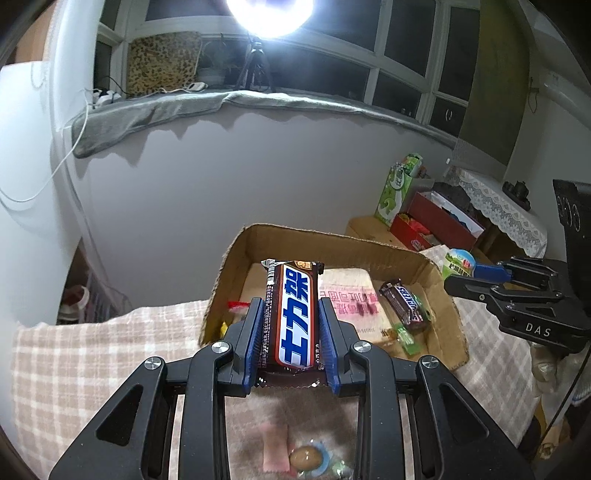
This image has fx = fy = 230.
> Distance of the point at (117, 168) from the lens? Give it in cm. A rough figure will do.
42 cm
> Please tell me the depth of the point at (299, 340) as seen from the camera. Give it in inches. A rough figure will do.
4 in
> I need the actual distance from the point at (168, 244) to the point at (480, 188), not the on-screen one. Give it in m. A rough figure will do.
1.42 m
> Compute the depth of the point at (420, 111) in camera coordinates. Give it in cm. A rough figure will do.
158 cm
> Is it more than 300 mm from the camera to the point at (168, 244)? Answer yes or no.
Yes
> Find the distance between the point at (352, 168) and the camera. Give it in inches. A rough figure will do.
29 in
